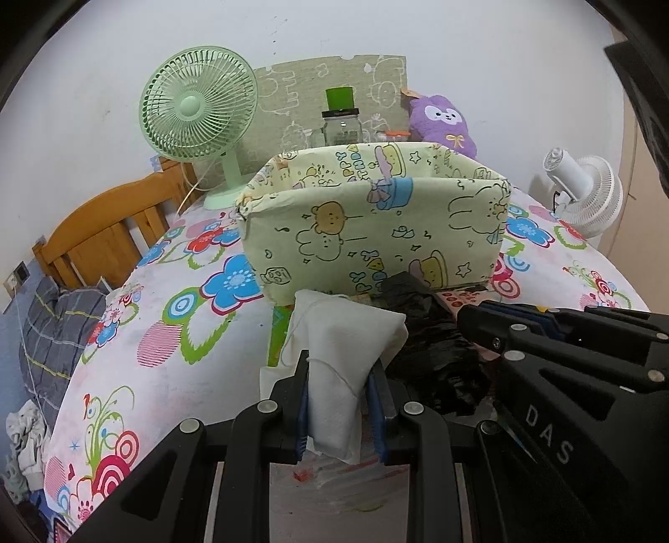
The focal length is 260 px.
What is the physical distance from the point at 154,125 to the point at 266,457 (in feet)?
1.608

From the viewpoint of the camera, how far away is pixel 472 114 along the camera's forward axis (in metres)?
0.490

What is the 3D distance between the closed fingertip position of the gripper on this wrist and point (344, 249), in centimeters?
7.7

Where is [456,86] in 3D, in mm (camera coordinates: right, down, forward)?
(301, -521, 442)

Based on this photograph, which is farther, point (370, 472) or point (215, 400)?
point (215, 400)

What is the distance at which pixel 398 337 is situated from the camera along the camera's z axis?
4.52 inches

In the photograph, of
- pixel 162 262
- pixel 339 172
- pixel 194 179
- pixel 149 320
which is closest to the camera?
pixel 149 320

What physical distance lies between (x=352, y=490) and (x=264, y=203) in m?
0.170

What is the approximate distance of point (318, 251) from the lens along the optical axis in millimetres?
173

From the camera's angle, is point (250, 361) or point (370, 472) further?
point (250, 361)

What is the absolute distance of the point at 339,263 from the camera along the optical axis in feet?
0.595

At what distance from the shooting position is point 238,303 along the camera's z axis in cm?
22.5

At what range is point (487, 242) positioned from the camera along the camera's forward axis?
171 mm

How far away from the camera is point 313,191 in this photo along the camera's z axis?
5.64 inches

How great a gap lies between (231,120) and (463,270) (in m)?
0.396

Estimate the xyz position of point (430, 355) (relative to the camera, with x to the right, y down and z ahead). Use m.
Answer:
(0.046, 0.031, 0.118)

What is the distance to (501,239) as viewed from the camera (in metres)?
0.170

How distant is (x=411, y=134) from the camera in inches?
19.68

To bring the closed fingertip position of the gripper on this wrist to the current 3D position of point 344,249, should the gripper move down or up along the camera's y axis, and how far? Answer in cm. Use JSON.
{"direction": "up", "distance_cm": 6.4}

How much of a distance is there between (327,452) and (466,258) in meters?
0.165

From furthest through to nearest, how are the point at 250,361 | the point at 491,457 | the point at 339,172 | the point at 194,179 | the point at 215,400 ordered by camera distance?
the point at 194,179
the point at 339,172
the point at 250,361
the point at 215,400
the point at 491,457

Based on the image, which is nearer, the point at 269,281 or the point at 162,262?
the point at 269,281

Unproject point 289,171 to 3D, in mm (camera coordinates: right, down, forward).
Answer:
(-54, -138, 269)

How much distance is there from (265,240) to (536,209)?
42.2 cm

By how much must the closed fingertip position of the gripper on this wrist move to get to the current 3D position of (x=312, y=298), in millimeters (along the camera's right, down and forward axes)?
(-12, -31, 3)

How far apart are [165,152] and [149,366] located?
1.209 feet

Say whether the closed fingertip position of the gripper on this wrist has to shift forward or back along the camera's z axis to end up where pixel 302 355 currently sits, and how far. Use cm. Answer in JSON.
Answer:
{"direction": "back", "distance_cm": 2.8}
